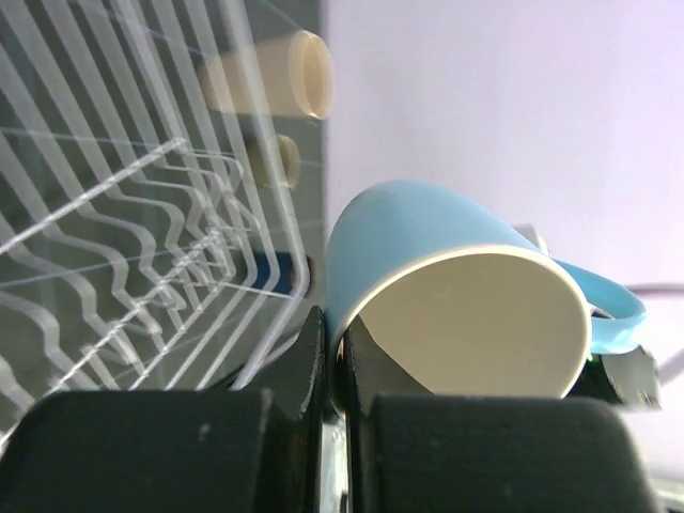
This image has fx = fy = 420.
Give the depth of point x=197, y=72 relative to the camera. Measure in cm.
46.8 cm
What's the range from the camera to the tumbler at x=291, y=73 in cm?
42.5 cm
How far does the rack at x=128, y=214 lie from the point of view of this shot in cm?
39.4 cm
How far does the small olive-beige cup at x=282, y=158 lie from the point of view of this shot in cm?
59.0 cm
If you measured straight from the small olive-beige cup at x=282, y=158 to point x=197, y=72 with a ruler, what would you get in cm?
16.1 cm
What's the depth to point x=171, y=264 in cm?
45.0 cm
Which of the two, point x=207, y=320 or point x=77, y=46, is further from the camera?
Point x=207, y=320
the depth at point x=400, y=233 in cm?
12.0 cm
